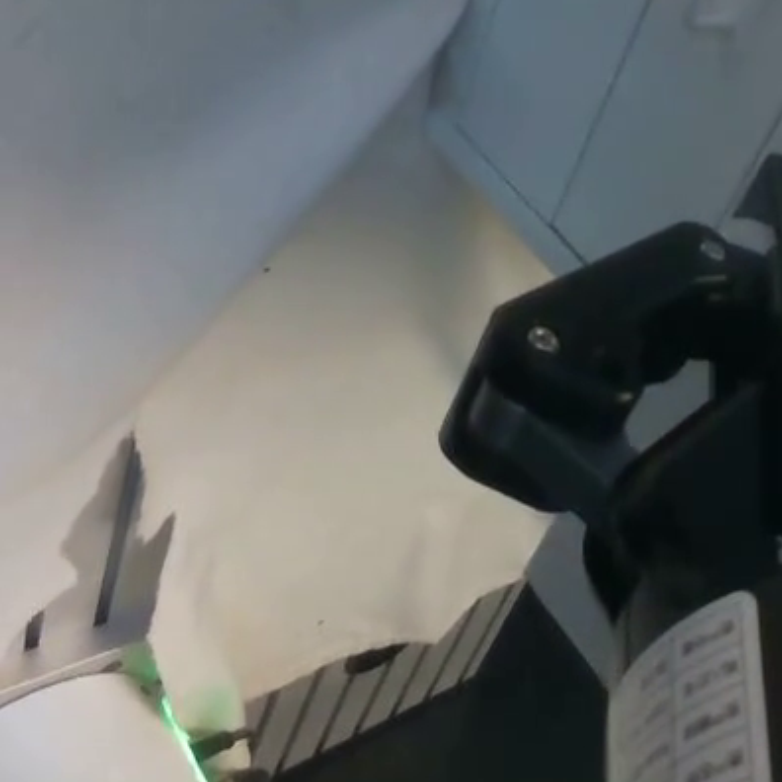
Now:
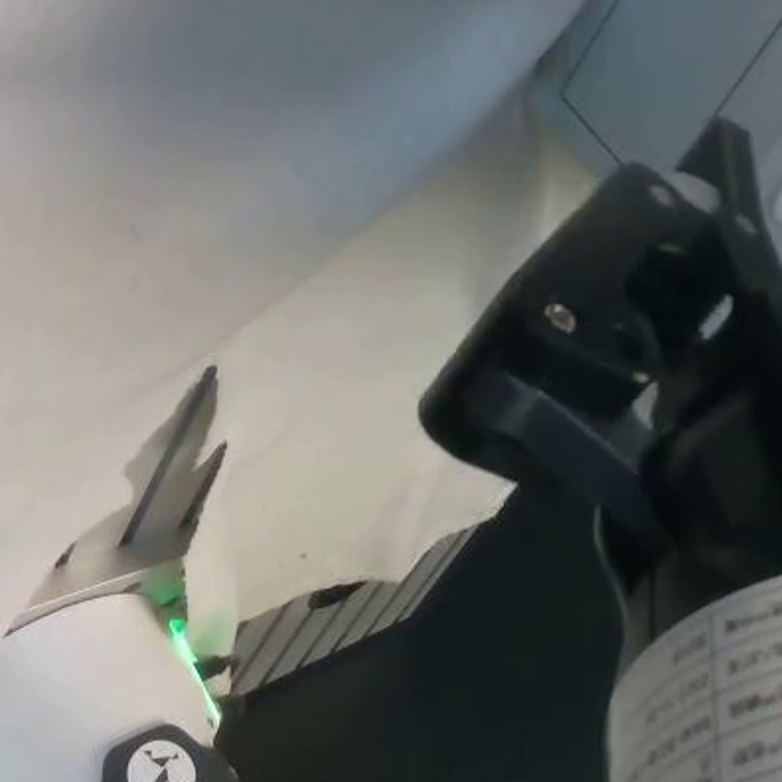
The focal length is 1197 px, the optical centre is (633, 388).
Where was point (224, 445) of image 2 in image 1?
[171, 519]
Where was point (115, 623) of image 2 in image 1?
[93, 703]
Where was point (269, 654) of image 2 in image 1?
[315, 722]
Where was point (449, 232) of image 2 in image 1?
[378, 280]
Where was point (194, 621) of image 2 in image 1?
[179, 697]
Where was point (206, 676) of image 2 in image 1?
[209, 752]
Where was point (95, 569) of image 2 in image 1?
[71, 650]
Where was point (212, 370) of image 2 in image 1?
[129, 442]
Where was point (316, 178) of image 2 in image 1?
[184, 236]
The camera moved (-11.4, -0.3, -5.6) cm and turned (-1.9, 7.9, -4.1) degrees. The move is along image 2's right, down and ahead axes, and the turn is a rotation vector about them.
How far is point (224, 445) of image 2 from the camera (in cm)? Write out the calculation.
Same point in image 1: (171, 519)
Lens distortion: small
Corrected for the turn = (171, 519) rotated by (1.9, -7.9, 4.1) degrees = (-36, 445)
Disparity in x = -36 − 224 = -260 px
Pixels from centre = -36 − 633 = -669 px
Depth = (focal length × move right − pixels from centre × move ahead) / disparity = (1197 × (-11.4) − (-669) × (-5.6)) / (-260) = (-13645.8 − 3746.4) / (-260) = -17392.2 / (-260) = 66.9 cm
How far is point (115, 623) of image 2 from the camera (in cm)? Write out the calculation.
Same point in image 1: (93, 703)
Lens distortion: small
Corrected for the turn = (93, 703) rotated by (1.9, -7.9, 4.1) degrees = (-137, 635)
Disparity in x = -137 − 115 = -252 px
Pixels from centre = -137 − 633 = -770 px
Depth = (focal length × move right − pixels from centre × move ahead) / disparity = (1197 × (-11.4) − (-770) × (-5.6)) / (-252) = (-13645.8 − 4312) / (-252) = -17957.8 / (-252) = 71.3 cm
